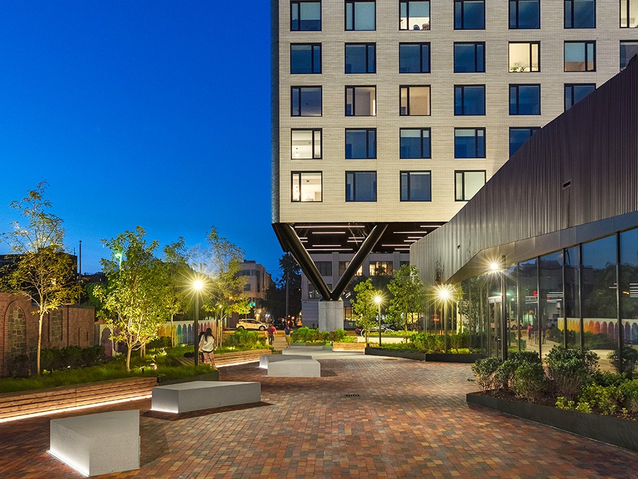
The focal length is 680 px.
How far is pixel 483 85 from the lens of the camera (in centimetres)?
3708

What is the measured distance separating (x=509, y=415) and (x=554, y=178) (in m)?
7.44

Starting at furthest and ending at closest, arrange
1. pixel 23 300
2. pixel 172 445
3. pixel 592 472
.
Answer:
pixel 23 300 → pixel 172 445 → pixel 592 472

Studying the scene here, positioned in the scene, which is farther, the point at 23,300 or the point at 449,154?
the point at 449,154

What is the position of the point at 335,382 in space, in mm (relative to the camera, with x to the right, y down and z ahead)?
(490, 4318, 20594)

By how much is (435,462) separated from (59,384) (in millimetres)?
10250

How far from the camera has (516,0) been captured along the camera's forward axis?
36.9 meters

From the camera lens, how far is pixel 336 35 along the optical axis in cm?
3684

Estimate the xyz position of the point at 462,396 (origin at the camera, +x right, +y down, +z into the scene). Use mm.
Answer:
(3628, 3969, 17349)

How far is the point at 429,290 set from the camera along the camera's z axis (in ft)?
132

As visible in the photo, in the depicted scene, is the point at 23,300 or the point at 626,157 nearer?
the point at 626,157

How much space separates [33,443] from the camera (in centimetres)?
1113

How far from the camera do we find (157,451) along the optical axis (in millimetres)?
10643

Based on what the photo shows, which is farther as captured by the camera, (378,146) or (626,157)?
(378,146)

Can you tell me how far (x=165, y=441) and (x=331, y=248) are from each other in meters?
49.6

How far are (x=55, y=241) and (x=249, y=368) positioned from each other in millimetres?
10188

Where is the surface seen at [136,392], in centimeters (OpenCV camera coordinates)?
(-458, 383, 1701)

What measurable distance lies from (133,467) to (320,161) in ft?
92.8

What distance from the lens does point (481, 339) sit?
97.5 ft

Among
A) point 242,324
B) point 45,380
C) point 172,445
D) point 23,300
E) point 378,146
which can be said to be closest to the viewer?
point 172,445

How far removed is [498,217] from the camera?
2430 cm

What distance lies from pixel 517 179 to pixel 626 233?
7.52 m

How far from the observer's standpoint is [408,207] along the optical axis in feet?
121
